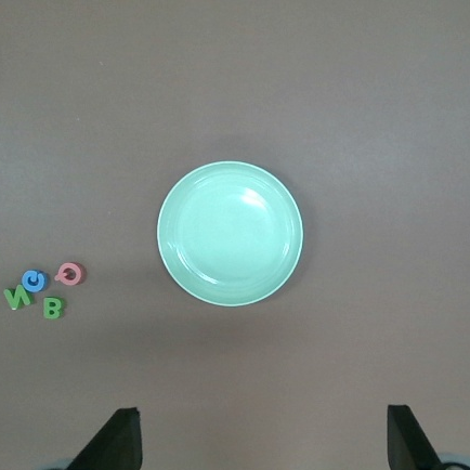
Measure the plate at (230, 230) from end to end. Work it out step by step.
Actual span ≈ 19.8 cm
Endpoints: (157, 233), (302, 233)
Span in pixels = 302 - 157 = 145 px
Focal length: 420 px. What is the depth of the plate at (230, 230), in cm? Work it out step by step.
Distance from the camera = focal length * actual span / span in pixels = 420 * 19.8 / 145 = 57.4 cm
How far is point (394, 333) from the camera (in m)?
0.622
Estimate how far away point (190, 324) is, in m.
0.614
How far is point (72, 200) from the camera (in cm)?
58.7
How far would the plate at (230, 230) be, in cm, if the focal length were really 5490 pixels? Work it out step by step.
Distance from the camera = focal length * actual span / span in pixels = 5490 * 19.8 / 145 = 749.7 cm
